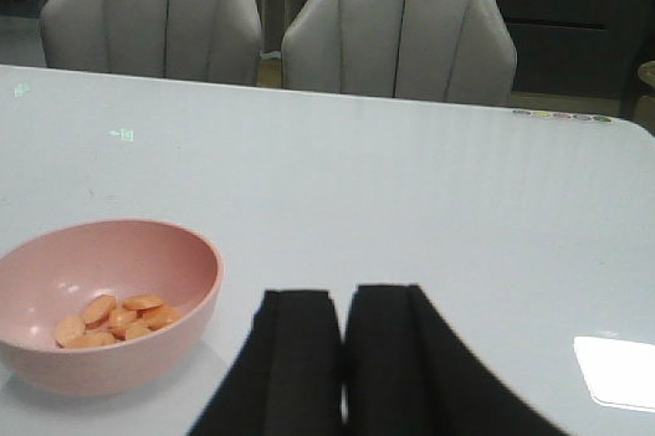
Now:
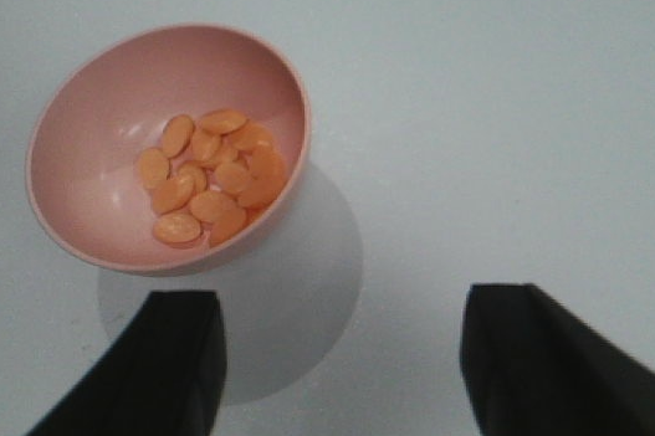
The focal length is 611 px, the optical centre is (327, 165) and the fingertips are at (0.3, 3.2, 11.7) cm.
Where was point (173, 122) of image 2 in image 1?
[98, 299]
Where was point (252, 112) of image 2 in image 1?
[169, 298]
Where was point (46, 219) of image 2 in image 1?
out of view
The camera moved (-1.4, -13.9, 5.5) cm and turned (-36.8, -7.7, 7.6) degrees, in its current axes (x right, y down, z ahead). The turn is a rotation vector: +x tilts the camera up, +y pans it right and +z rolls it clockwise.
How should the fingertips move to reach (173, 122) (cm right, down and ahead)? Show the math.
In image 1: (98, 299)
Lens distortion: small
Corrected for the turn = (98, 299) rotated by (36.8, 7.7, -7.6) degrees = (172, -83)
Shift in y = -83 - 122 = -205 px
Pixels from centre = -83 - 165 = -248 px
Depth = (focal length · move down - pixels from centre · move ahead) / shift = (611 · (-13.9) - (-248) · 5.5) / (-205) = (-8492.9 - (-1364)) / (-205) = -7128.9 / (-205) = 34.8 cm
Right of the camera = (x - centre x) · depth / focal length = (173 - 327) · 34.8 / 611 = -8.8 cm
Down from the camera = (y - centre y) · depth / focal length = (122 - 165) · 34.8 / 611 = -2.4 cm
Offset = (right, down, depth) - fingertips = (-8.8, -2.4, 34.8) - (0.3, 3.2, 11.7) = (-9.1, -5.6, 23.1) cm
Between the fingers? no
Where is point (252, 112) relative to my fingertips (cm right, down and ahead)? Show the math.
In image 1: (169, 298)
Lens distortion: small
Corrected for the turn = (169, 298) rotated by (36.8, 7.7, -7.6) degrees = (241, -95)
Shift in y = -95 - 112 = -207 px
Pixels from centre = -95 - 165 = -260 px
Depth = (focal length · move down - pixels from centre · move ahead) / shift = (611 · (-13.9) - (-260) · 5.5) / (-207) = (-8492.9 - (-1430)) / (-207) = -7062.9 / (-207) = 34.1 cm
Right of the camera = (x - centre x) · depth / focal length = (252 - 327) · 34.1 / 611 = -4.2 cm
Down from the camera = (y - centre y) · depth / focal length = (112 - 165) · 34.1 / 611 = -3.0 cm
Offset = (right, down, depth) - fingertips = (-4.2, -3.0, 34.1) - (0.3, 3.2, 11.7) = (-4.5, -6.2, 22.4) cm
Between the fingers? no
